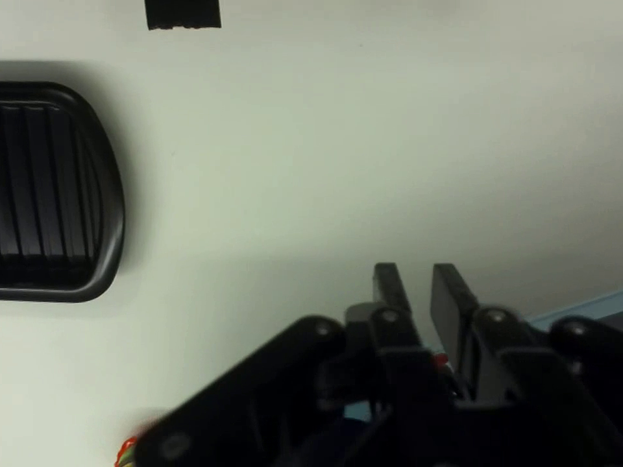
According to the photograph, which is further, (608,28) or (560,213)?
(560,213)

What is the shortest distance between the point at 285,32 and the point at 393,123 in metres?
0.092

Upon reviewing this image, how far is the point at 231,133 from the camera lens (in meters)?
0.331

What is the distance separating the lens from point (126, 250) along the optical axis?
0.362 m

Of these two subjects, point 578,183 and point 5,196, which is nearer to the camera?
point 578,183

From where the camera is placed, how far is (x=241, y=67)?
31.8cm

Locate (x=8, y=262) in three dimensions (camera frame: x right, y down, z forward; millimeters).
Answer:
(-230, 22, 369)

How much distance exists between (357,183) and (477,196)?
0.084 m

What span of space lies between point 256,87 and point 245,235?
0.342 feet

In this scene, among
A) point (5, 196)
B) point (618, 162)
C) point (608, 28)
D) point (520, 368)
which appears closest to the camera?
point (520, 368)

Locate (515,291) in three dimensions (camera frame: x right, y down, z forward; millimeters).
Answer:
(149, 43, 344)

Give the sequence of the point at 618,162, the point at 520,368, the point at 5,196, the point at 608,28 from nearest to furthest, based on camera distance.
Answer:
the point at 520,368, the point at 608,28, the point at 618,162, the point at 5,196

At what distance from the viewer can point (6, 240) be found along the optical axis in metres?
0.366

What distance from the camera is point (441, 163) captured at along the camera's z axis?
0.323m

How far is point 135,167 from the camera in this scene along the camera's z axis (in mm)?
344

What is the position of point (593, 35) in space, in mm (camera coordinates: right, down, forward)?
(177, -124, 293)

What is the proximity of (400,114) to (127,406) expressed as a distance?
1.048 ft

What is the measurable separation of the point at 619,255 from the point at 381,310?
282 millimetres

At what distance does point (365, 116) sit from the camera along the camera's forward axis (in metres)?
0.319

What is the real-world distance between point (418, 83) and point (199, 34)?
147mm

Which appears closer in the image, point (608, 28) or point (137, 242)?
point (608, 28)

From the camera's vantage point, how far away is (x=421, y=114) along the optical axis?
1.036ft

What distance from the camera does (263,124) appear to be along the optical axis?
1.072ft
